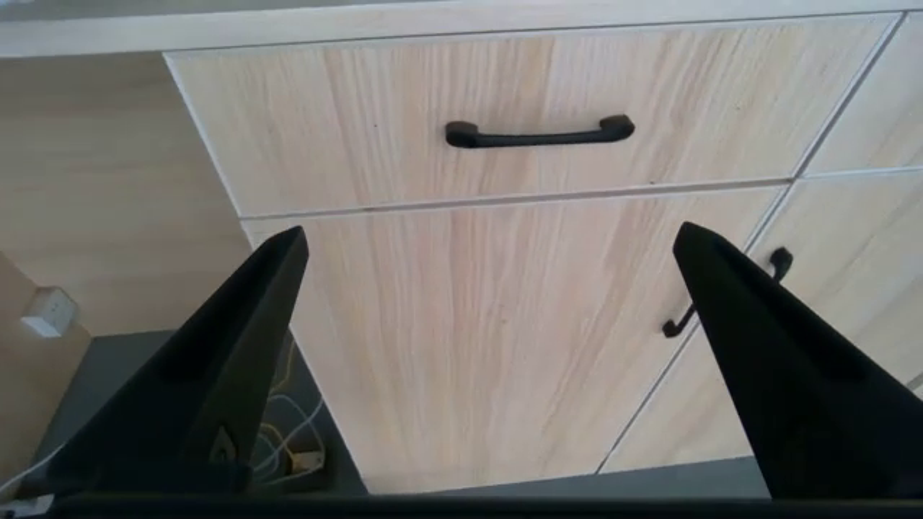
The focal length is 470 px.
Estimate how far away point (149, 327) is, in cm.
111.8
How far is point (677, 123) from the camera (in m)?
0.355
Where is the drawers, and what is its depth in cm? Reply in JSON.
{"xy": [361, 146], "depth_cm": 33.1}
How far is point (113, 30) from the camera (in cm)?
24.6
